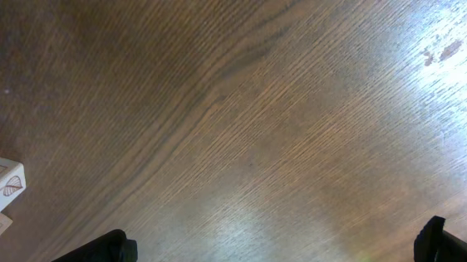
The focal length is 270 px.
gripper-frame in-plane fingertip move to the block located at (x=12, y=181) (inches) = left by 7.9; down by 1.6
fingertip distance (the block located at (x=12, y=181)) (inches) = 9.2
